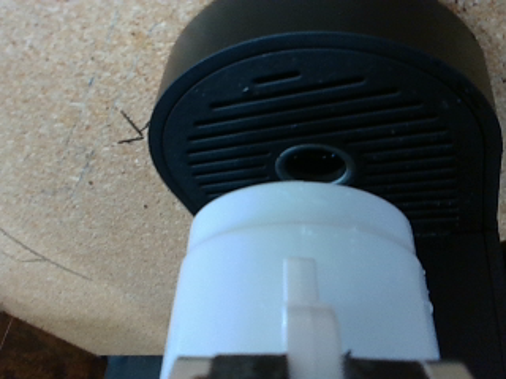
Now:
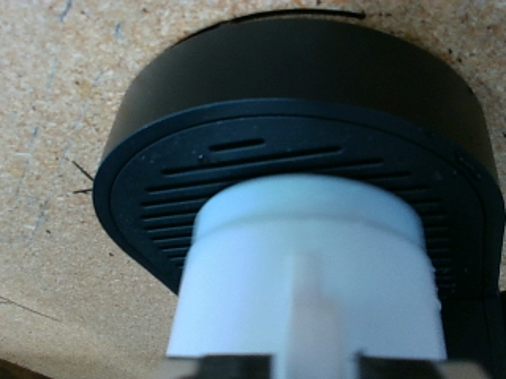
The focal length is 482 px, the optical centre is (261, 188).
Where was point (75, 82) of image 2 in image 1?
[131, 34]
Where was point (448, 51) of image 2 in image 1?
[454, 1]
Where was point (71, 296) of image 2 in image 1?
[104, 251]
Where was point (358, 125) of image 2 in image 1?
[379, 56]
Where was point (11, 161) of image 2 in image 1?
[66, 111]
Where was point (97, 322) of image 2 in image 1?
[125, 280]
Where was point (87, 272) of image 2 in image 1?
[122, 225]
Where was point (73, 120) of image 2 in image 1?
[126, 70]
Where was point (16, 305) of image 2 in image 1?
[50, 262]
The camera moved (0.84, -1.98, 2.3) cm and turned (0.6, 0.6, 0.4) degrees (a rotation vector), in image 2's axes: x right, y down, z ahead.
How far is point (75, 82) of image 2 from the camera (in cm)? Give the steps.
Match in image 1: (131, 34)
Lens distortion: small
Corrected for the turn = (131, 34) rotated by (-0.6, -0.6, -0.4) degrees = (125, 40)
Shift in x = 125 − 75 = 50 px
Pixels from centre = 125 − 261 = -136 px
Depth = (focal length × move right − pixels from centre × move ahead) ÷ shift = (482 × 0.84 − (-136) × 2.3) ÷ 50 = (404.88 − (-312.8)) ÷ 50 = 717.68 ÷ 50 = 14.4 cm
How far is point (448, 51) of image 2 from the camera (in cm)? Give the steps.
Match in image 1: (454, 1)
Lens distortion: small
Corrected for the turn = (454, 1) rotated by (-0.6, -0.6, -0.4) degrees = (446, 6)
Shift in y = 6 − 51 = -45 px
Pixels from centre = 6 − 188 = -182 px
Depth = (focal length × move down − pixels from centre × move ahead) ÷ shift = (482 × (-1.98) − (-182) × 2.3) ÷ (-45) = (-954.36 − (-418.6)) ÷ (-45) = -535.76 ÷ (-45) = 11.9 cm
